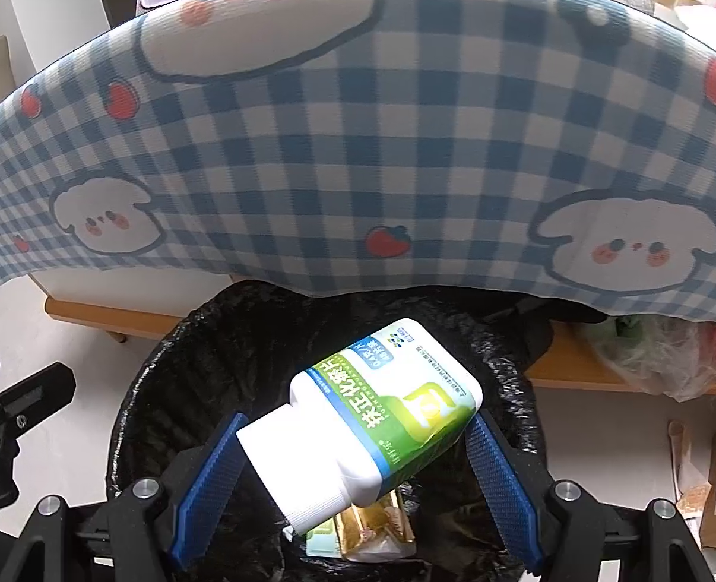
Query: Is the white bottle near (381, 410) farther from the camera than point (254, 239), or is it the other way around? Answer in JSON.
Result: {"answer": "point (254, 239)"}
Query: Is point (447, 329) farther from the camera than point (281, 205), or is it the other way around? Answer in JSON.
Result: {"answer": "point (447, 329)"}
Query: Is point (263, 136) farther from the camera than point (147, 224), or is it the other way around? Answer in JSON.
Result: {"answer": "point (147, 224)"}
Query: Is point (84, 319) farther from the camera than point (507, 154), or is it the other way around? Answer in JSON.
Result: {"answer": "point (84, 319)"}
